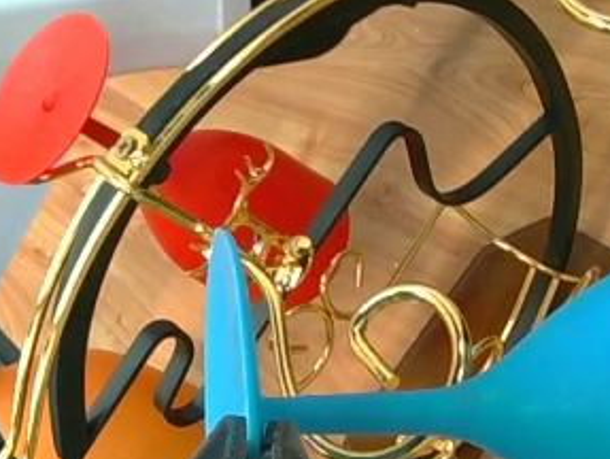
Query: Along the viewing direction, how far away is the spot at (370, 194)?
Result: Looks like 58.6 cm.
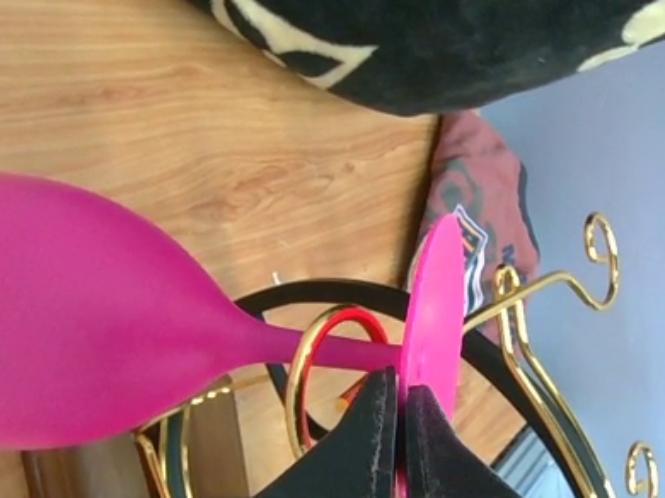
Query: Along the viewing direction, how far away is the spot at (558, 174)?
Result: Looks like 78.8 cm.
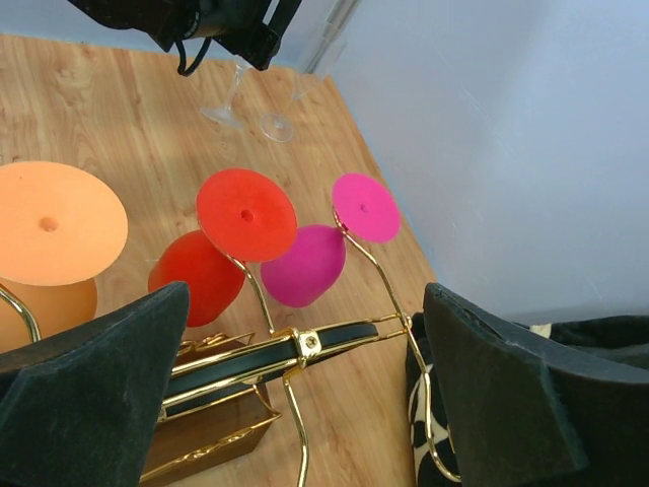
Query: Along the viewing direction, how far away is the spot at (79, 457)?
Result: Looks like 8.3 cm.
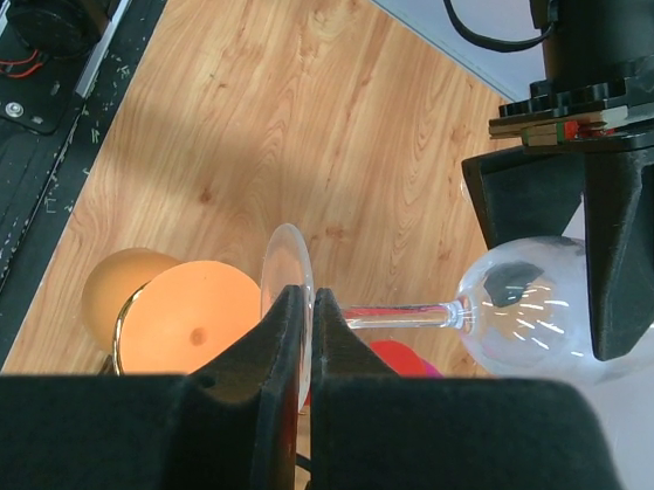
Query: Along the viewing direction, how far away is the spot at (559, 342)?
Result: Looks like 17.8 cm.
